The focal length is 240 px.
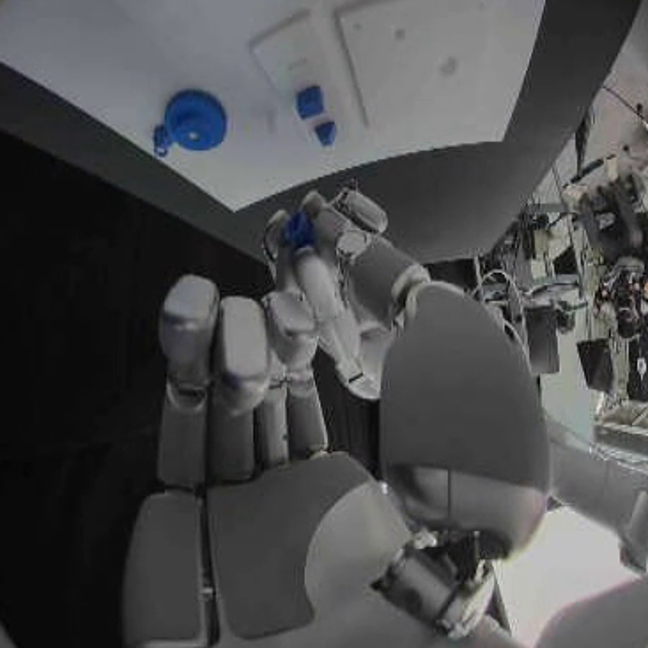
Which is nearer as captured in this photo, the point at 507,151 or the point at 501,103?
the point at 501,103

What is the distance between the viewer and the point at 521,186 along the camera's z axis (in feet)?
0.918

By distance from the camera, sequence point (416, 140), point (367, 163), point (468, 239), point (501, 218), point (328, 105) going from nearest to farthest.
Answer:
point (328, 105)
point (416, 140)
point (367, 163)
point (501, 218)
point (468, 239)

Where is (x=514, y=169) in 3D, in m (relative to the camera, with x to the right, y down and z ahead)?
(0.273, -0.177, 0.247)

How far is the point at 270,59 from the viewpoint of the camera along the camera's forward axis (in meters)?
0.139

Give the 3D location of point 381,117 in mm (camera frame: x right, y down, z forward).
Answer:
(58, -167, 201)

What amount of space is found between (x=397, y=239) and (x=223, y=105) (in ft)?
1.374

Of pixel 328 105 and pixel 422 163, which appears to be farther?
pixel 422 163

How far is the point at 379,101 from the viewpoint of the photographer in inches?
7.15

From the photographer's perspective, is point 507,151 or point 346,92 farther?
point 507,151

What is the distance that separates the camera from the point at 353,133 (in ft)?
0.734

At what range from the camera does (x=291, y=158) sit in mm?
258

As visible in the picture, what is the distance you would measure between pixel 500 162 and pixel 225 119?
340mm

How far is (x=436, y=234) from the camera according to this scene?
47.5 cm

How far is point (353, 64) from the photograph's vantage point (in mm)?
145

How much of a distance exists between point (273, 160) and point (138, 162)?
0.568ft

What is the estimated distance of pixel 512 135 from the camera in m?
0.195

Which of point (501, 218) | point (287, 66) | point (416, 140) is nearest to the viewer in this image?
point (287, 66)

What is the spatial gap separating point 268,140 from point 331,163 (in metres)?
0.084

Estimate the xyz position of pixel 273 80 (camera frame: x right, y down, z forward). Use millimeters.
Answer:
(-44, -165, 158)

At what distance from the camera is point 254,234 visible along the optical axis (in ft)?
1.479

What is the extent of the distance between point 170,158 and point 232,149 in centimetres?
7.9

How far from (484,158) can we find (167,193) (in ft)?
1.468
